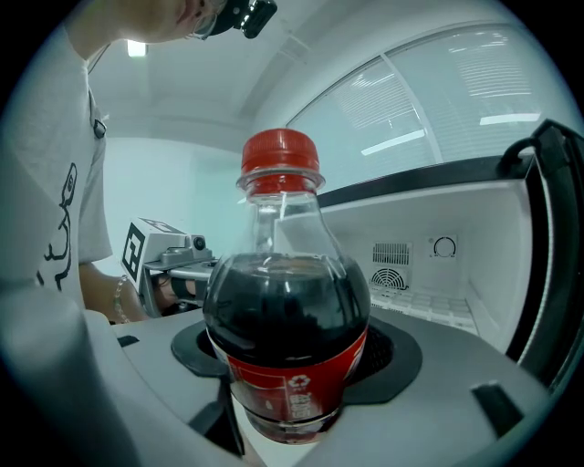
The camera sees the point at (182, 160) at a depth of 57 in.
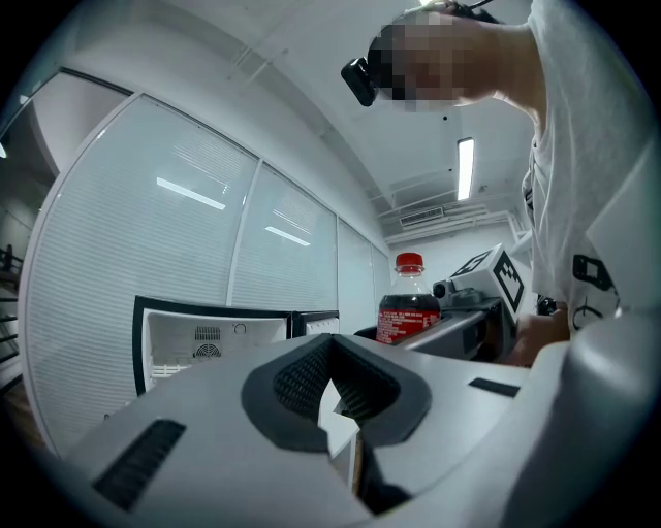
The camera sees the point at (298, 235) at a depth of 51 in.
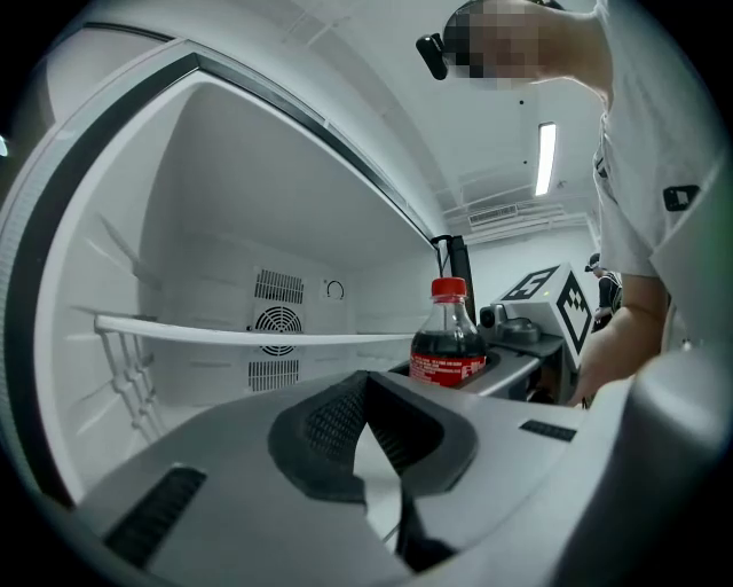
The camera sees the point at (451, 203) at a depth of 109 in.
